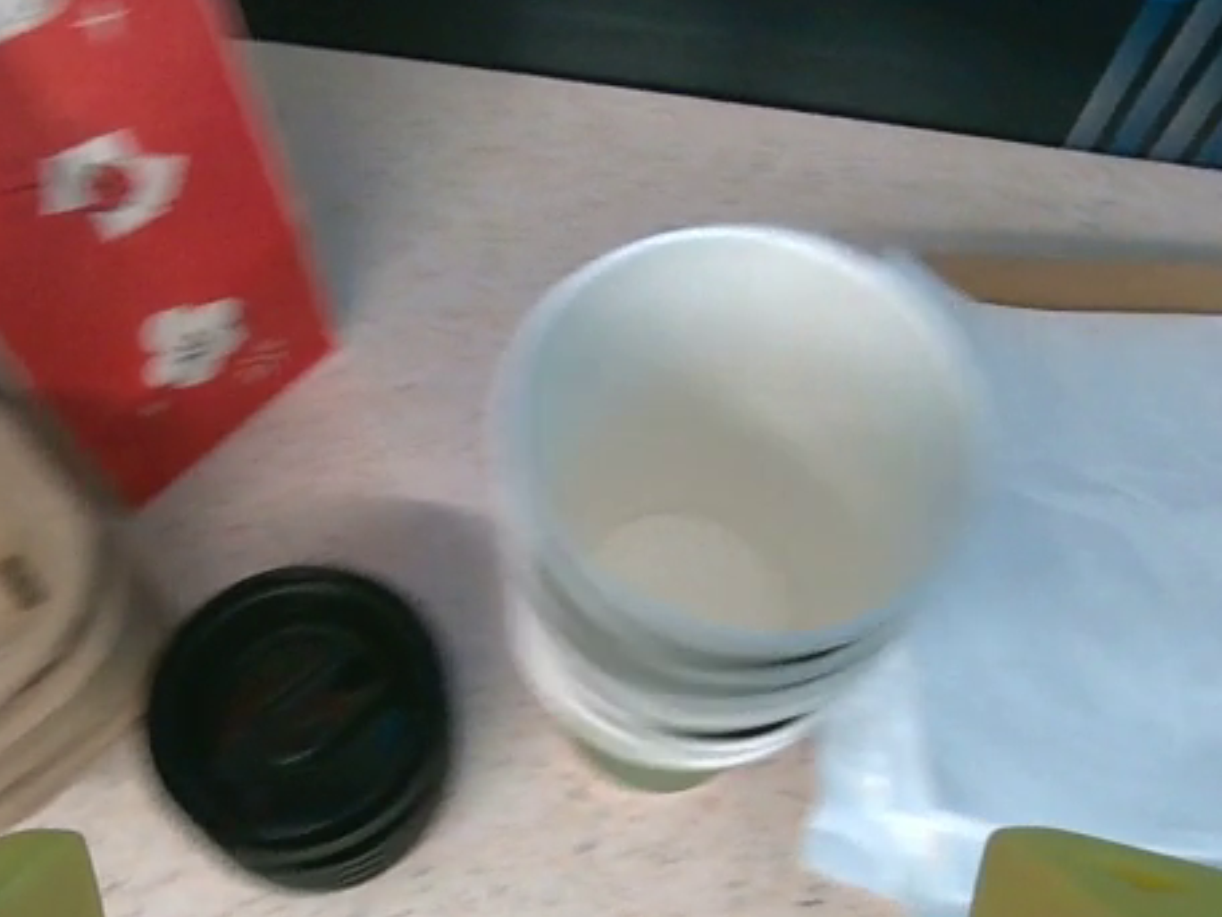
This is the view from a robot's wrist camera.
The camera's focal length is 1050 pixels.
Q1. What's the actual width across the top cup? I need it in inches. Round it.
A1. around 4 inches

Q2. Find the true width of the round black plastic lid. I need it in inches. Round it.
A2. around 3 inches

